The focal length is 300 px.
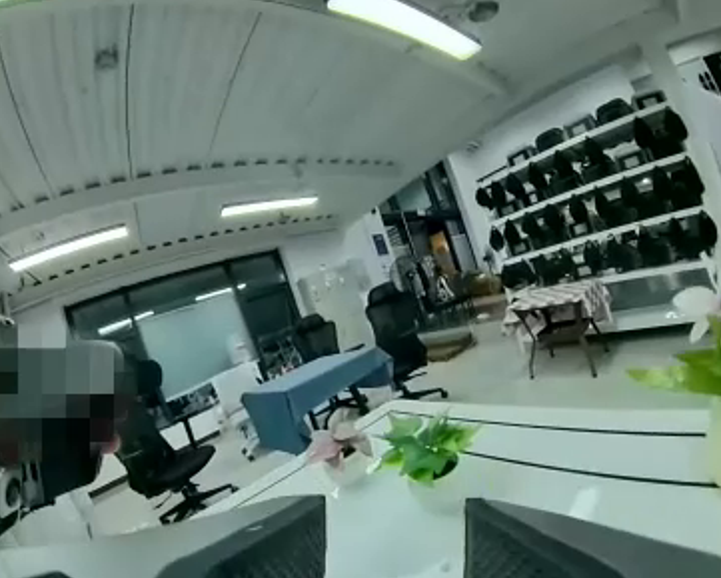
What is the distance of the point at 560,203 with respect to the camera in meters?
2.429

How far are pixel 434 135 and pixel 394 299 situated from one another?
2.497 m

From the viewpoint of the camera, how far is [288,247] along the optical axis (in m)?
5.291

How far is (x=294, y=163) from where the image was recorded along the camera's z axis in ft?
11.688

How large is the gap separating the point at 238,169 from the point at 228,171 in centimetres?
11.3

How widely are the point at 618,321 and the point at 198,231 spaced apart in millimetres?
5290

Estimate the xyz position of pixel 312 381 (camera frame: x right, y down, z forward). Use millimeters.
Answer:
(-264, 485, 1560)

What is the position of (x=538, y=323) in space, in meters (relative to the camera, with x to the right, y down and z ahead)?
(1.680, 0.275, 2.556)

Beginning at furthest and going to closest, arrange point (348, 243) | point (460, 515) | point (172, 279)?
point (348, 243) > point (172, 279) > point (460, 515)

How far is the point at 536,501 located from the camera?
197mm

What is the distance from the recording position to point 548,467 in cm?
23.5

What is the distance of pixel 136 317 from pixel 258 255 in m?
2.230

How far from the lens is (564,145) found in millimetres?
2262

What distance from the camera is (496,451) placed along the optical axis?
0.302 meters

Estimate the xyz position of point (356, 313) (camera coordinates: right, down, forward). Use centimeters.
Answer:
(-7.4, 41.0, 523.2)

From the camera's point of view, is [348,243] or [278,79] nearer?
[278,79]

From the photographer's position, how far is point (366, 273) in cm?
552.9

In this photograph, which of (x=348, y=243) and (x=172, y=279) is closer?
(x=172, y=279)

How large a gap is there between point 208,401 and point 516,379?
4.390 metres

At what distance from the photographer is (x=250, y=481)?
2.165 metres

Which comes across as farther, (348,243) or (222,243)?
(348,243)

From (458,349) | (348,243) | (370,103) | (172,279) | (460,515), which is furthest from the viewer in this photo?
(348,243)

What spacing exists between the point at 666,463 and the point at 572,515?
107 mm
